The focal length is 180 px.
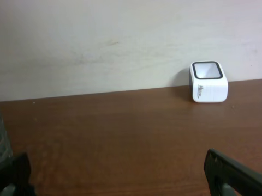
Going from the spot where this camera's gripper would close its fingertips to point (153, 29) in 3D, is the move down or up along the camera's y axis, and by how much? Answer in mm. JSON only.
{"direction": "up", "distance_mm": 249}

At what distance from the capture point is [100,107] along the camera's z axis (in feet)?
1.827

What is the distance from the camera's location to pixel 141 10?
0.537m

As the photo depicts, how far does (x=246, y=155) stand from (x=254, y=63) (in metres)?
0.403

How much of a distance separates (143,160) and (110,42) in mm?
393

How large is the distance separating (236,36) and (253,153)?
39.0 cm

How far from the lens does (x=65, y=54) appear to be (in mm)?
591

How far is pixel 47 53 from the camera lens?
23.15 inches

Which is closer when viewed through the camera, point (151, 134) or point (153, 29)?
point (151, 134)

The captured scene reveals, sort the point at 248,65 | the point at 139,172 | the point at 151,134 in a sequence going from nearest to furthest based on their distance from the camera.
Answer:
1. the point at 139,172
2. the point at 151,134
3. the point at 248,65

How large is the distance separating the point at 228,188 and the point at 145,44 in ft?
1.785

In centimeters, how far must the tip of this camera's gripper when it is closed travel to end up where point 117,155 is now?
27.8

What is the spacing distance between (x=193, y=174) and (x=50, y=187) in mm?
250

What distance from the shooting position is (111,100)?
59.5cm

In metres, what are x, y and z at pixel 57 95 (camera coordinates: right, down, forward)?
(-0.280, -0.011, 0.657)

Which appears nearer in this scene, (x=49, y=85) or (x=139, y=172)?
(x=139, y=172)

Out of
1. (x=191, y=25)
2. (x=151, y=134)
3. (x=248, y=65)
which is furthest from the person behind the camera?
(x=248, y=65)

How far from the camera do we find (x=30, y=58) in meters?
0.594

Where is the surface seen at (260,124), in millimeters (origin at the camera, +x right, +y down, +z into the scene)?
(291, 60, 416)

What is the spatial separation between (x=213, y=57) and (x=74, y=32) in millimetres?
463

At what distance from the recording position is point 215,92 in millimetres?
503

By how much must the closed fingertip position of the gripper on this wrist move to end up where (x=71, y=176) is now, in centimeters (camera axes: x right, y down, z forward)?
(-10.3, 11.2, 22.4)

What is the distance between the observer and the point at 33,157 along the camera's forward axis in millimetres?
372

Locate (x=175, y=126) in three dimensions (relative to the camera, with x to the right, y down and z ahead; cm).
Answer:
(10.6, 6.9, 43.5)

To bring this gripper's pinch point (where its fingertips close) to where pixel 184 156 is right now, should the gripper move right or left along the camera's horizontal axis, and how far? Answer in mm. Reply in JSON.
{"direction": "right", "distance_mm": 109}

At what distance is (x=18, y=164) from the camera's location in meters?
0.081
